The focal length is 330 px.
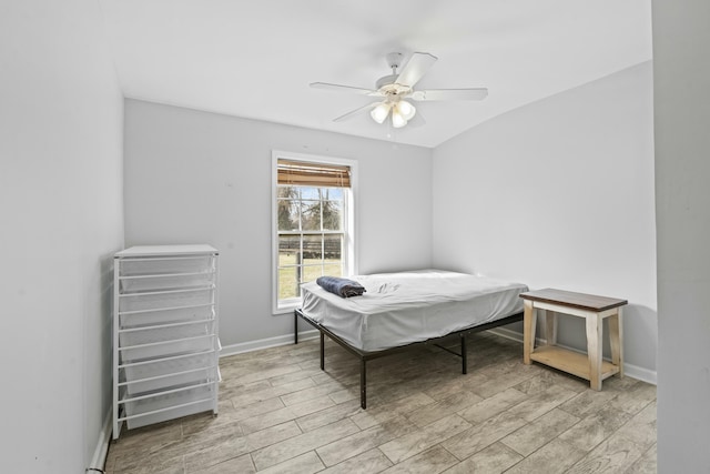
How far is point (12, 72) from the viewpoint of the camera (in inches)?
34.9

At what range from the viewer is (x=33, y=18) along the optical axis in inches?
39.8

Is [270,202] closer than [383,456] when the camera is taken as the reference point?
No

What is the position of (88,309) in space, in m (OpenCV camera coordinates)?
(-1.34, 0.36, 1.63)

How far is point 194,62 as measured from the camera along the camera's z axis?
2.47 meters

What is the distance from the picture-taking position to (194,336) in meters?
2.23

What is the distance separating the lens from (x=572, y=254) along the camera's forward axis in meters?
3.18

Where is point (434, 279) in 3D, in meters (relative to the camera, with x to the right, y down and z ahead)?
(0.91, 0.48, 3.72)

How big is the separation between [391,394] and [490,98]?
9.75 feet

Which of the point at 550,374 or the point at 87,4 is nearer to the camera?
the point at 87,4

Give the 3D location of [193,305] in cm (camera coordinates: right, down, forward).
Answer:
(-110, 47, 223)

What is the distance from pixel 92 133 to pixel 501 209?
3778mm

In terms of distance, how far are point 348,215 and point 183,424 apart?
2716mm

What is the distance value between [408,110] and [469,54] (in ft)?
2.05

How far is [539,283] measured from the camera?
11.4 ft

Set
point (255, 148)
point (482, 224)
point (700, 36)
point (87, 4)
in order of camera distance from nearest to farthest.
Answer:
point (700, 36) < point (87, 4) < point (255, 148) < point (482, 224)

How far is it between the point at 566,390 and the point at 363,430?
1693 mm

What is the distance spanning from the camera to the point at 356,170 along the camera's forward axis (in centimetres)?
411

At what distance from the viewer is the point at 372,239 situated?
4.26m

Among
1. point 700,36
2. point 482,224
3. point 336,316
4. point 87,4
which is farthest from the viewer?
point 482,224

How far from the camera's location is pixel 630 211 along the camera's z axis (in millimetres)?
2770

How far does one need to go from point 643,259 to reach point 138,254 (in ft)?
12.5

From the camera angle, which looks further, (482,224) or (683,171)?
(482,224)
